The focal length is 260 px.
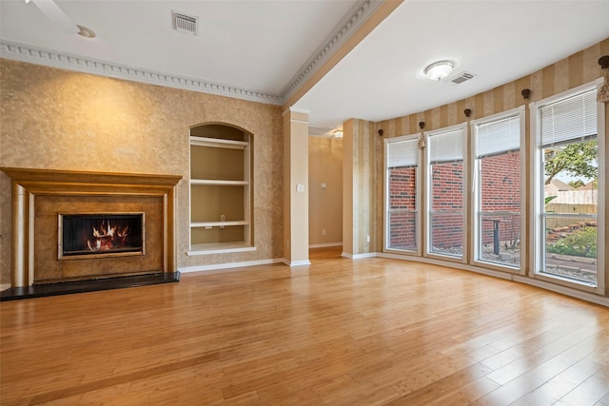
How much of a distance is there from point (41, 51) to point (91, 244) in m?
2.65

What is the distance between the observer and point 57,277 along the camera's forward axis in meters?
3.51

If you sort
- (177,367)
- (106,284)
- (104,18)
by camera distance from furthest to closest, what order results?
(106,284)
(104,18)
(177,367)

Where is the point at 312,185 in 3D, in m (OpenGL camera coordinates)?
(0.21, 0.45, -6.82)

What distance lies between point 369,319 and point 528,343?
1.24 meters

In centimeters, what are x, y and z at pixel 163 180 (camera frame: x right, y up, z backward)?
(-214, 35, -395)

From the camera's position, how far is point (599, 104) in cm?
290

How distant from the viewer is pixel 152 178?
12.7ft

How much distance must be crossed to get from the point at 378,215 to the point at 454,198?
57.7 inches

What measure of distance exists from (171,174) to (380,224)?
410 centimetres

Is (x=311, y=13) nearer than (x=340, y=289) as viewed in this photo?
Yes

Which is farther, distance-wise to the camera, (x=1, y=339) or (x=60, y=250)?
(x=60, y=250)

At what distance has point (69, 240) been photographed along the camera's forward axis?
12.0 ft

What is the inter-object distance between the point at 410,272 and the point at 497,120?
271cm

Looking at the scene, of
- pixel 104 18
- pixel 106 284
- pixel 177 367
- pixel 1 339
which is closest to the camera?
pixel 177 367

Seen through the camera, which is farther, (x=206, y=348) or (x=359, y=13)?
(x=359, y=13)

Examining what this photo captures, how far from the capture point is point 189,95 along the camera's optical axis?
430 centimetres

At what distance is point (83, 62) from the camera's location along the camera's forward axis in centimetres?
363

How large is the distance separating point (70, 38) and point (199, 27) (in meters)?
1.67

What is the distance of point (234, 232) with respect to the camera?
206 inches

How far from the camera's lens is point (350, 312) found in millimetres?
2680

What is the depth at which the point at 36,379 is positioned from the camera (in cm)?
167

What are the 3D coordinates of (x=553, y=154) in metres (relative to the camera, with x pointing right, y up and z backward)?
(3.29, 0.64, -3.44)
